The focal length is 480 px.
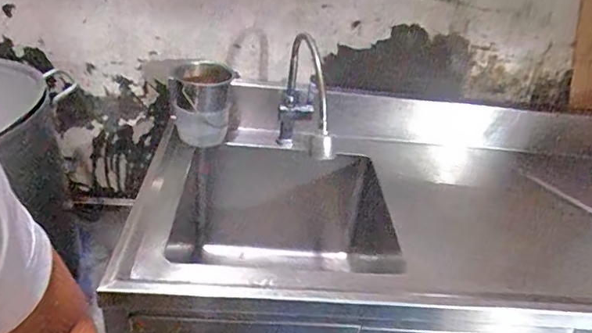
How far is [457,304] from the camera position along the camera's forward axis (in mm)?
722

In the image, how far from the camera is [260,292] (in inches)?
27.60

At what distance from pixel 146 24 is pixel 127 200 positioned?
45.4cm

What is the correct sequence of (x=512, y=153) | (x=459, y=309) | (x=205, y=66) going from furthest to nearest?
(x=512, y=153), (x=205, y=66), (x=459, y=309)

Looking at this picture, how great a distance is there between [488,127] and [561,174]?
0.911ft

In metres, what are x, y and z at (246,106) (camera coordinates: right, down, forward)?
(-0.117, -0.142, 1.148)

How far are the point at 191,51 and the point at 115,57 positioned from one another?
0.185 metres

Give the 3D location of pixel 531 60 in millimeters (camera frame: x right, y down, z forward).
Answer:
(517, -233, 1061)

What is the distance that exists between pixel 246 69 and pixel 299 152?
0.779 ft

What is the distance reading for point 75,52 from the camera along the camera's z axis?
1.130 m

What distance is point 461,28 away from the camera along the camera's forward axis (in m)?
1.016

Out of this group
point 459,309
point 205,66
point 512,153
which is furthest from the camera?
point 512,153

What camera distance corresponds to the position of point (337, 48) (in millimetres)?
1131

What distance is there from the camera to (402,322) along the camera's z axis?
731mm

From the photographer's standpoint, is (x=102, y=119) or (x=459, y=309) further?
(x=102, y=119)

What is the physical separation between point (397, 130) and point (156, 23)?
0.606m

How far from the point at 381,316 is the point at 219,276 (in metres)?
0.251

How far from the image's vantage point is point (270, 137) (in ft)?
3.693

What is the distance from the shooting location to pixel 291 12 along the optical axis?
1060 mm

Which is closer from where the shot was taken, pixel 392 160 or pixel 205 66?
pixel 205 66

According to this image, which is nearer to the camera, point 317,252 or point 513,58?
point 513,58

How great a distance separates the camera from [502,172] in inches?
46.74

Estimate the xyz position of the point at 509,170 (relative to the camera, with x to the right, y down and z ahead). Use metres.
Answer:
(0.523, 0.011, 1.182)
